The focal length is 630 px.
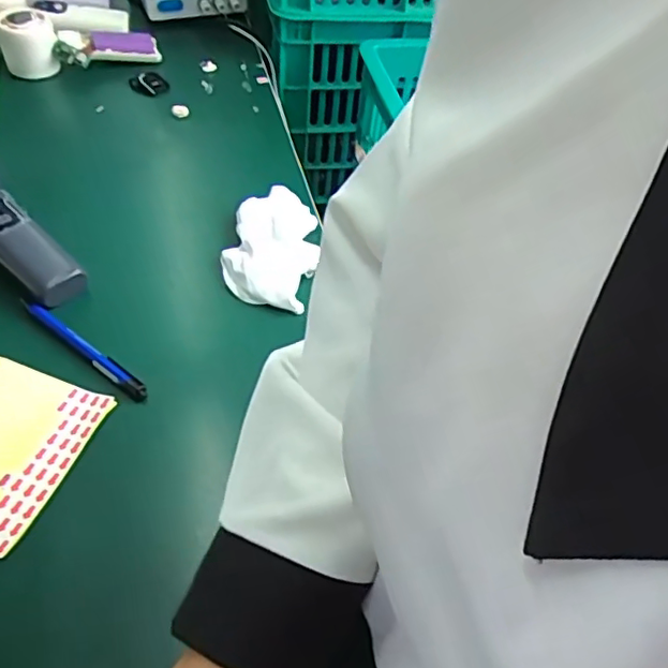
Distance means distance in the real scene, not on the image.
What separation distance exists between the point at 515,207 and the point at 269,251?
40.7 centimetres

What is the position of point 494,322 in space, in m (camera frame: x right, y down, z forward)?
(0.033, -0.002, 0.129)

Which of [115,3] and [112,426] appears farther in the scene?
[115,3]

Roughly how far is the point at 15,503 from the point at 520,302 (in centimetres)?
37.2

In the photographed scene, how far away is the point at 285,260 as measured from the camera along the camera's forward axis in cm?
53.1

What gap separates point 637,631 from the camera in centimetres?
10.5

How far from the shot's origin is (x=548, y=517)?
11.8cm

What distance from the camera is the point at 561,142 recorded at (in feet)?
0.43

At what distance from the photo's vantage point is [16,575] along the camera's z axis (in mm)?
368

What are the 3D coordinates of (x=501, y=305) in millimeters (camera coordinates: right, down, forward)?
(35, -6, 130)

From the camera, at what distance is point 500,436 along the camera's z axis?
0.12 meters

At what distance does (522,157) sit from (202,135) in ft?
1.94

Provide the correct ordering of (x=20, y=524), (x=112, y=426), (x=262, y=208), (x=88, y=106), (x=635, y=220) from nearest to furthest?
(x=635, y=220)
(x=20, y=524)
(x=112, y=426)
(x=262, y=208)
(x=88, y=106)

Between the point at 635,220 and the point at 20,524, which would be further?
the point at 20,524

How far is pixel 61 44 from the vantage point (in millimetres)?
694

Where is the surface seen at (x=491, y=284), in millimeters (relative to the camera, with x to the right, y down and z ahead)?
(33, -10, 132)

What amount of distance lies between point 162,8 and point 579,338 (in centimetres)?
81.6

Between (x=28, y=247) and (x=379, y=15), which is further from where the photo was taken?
(x=379, y=15)

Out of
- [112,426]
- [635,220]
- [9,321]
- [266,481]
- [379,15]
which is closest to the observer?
[635,220]

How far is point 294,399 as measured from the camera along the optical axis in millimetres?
280

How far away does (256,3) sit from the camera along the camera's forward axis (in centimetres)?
91.0

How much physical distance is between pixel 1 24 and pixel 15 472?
0.52m

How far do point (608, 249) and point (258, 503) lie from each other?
0.617 ft
